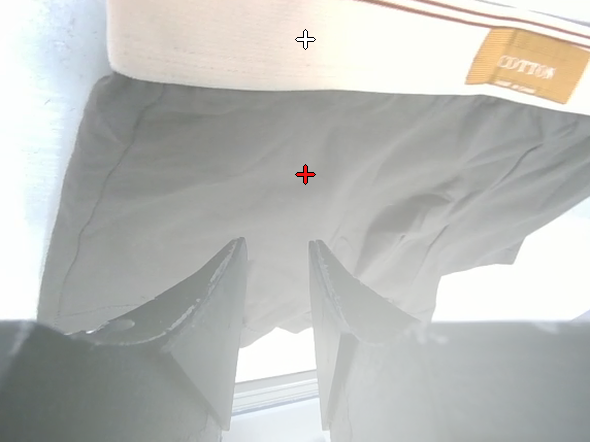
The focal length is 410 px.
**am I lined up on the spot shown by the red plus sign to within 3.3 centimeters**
Yep.

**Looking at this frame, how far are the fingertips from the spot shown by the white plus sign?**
7.2 centimeters.

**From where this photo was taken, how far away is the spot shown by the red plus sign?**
18.7 centimeters.

